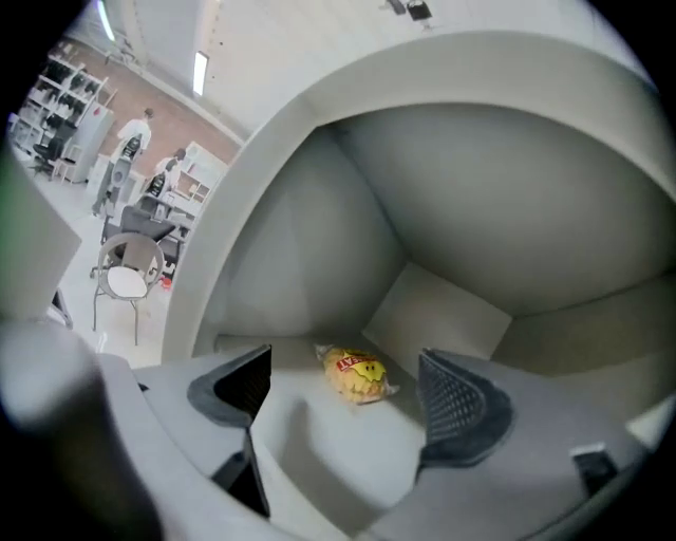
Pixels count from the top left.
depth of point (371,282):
322 mm
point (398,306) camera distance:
381 mm
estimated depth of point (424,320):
339 mm
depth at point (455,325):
296 mm
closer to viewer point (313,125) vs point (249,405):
point (249,405)
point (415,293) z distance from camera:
369 mm
